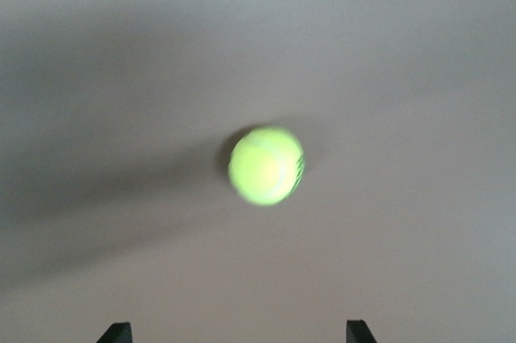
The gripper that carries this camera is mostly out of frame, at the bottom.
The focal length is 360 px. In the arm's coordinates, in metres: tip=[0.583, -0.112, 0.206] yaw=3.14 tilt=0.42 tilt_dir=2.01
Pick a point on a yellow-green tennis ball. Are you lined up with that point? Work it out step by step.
Yellow-green tennis ball: pixel (266, 163)
Where the gripper would land: (208, 155)
Gap right in the image ≈ 0.046 m
Gap up in the image ≈ 0.010 m, after correcting for the viewing angle (in raw pixels, the point is below the landing spot)
Image right, in the arm's axes = (cos(yaw), sin(yaw)) = (cos(3.14), sin(3.14)) = (-1.000, 0.002)
Image up, in the arm's axes = (-sin(yaw), cos(yaw)) = (-0.002, -1.000)
Move = gap right · image right + gap up · image up = 0.046 · (-1.000, 0.002) + 0.010 · (-0.002, -1.000) = (-0.046, -0.010) m
Target = tip + move = (0.583, -0.112) + (-0.046, -0.010) = (0.537, -0.122) m
Length of the move = √((-0.046)² + (-0.010)²) = 0.047 m
Lined up (within 0.02 m)? 0.047 ≥ 0.02, so no
